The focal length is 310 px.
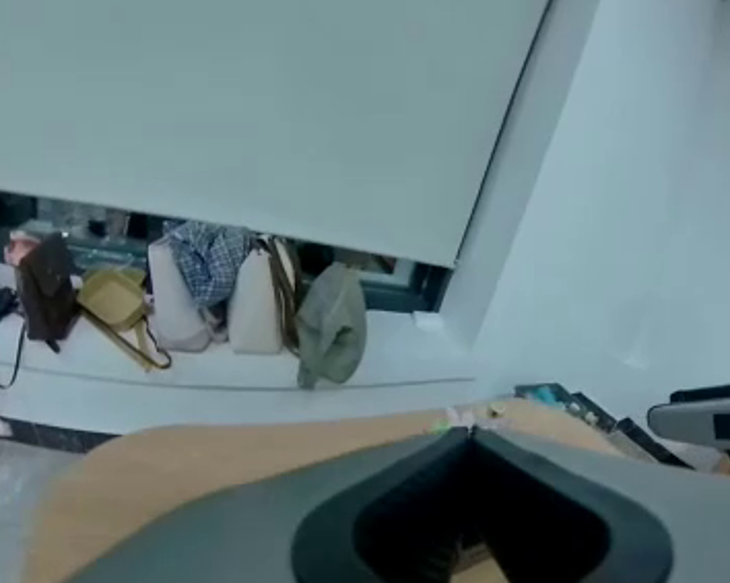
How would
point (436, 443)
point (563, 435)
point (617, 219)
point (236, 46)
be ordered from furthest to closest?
point (617, 219)
point (236, 46)
point (563, 435)
point (436, 443)

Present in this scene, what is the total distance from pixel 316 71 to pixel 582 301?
49.09 inches

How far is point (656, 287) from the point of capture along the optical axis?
1.140 meters

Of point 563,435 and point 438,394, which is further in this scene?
point 438,394

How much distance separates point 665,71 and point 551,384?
57.43 inches

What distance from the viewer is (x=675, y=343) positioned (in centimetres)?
103.4

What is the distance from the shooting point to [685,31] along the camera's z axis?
0.638m

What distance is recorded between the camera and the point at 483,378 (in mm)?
1051

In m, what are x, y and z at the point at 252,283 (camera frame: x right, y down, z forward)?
(-0.251, -0.017, 0.721)

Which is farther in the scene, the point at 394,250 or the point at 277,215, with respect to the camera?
the point at 394,250

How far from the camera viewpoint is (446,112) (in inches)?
33.16

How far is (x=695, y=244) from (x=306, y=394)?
183.0cm

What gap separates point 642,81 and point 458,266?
103.8 centimetres

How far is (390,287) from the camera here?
4.317 feet

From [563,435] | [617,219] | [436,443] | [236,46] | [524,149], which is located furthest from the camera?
[617,219]

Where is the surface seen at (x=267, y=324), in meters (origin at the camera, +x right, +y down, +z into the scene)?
(-0.230, 0.076, 0.758)

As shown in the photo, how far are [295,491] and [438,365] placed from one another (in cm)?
93.4

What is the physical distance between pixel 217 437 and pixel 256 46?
81.6 centimetres

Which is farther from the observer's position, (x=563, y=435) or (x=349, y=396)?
(x=349, y=396)

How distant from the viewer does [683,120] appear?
33.17 inches

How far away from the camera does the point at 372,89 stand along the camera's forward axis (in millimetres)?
768

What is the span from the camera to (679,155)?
929 millimetres

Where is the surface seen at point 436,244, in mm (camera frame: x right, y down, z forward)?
(233, -161, 1025)
